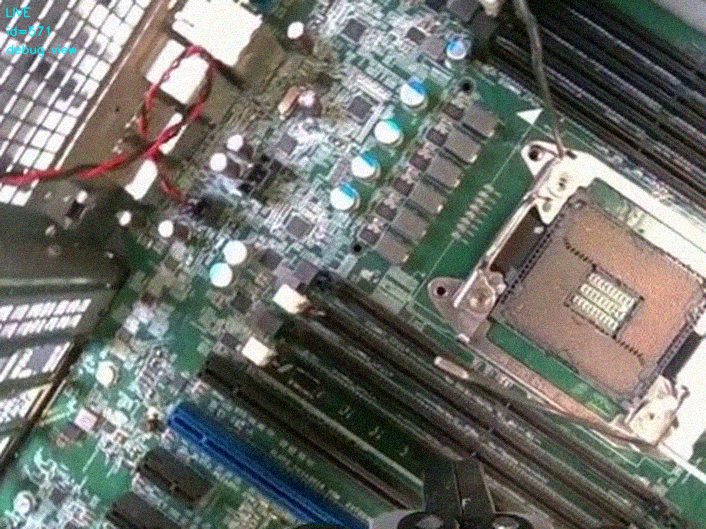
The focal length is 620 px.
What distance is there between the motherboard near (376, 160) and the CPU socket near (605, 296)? 9.0 centimetres
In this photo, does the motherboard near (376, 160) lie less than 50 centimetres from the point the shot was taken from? Yes
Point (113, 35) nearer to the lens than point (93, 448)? Yes
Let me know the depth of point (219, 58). 19.4 centimetres
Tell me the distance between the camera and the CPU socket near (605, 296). 20.2 centimetres
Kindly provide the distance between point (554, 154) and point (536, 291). 4.7 centimetres
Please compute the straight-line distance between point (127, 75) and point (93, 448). 13.2 centimetres
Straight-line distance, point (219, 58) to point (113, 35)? 2.9 centimetres
